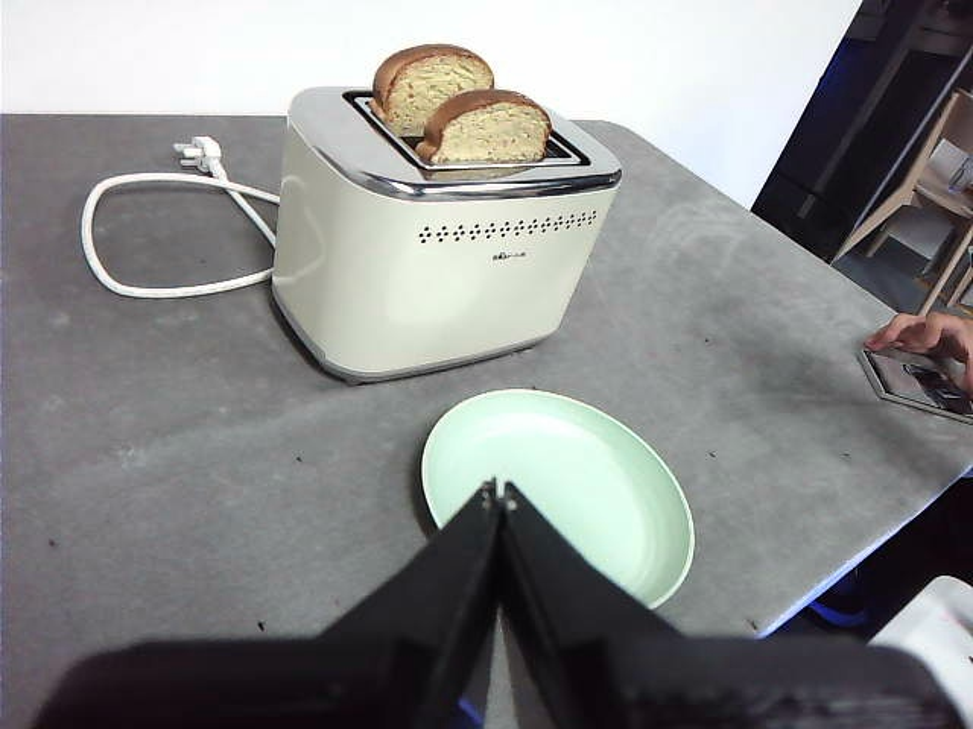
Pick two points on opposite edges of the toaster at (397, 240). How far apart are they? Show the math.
True size ≈ 24.6 cm
Opposite edges: (277, 226), (584, 263)
Size in pixels = √((584 − 277)² + (263 − 226)²) = 309 px
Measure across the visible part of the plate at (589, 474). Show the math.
True size ≈ 20.1 cm
Opposite edges: (431, 433), (693, 535)
Size in pixels = √((693 − 431)² + (535 − 433)²) = 281 px
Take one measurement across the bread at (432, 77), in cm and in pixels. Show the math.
True size ≈ 8.6 cm
Opposite edges: (378, 114), (469, 52)
Size in pixels = √((469 − 378)² + (114 − 52)²) = 110 px
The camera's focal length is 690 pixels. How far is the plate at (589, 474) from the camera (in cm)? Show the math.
Depth = focal length × true size ÷ size in pixels = 690 × 20.1 ÷ 281 = 49.4 cm
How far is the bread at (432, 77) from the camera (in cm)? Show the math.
Depth = focal length × true size ÷ size in pixels = 690 × 8.6 ÷ 110 = 53.9 cm
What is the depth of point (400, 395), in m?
0.550
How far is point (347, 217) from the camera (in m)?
0.448
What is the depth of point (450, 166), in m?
0.463
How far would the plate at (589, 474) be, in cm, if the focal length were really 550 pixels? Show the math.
Depth = focal length × true size ÷ size in pixels = 550 × 20.1 ÷ 281 = 39.3 cm
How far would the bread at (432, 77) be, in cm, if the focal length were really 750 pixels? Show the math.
Depth = focal length × true size ÷ size in pixels = 750 × 8.6 ÷ 110 = 58.6 cm
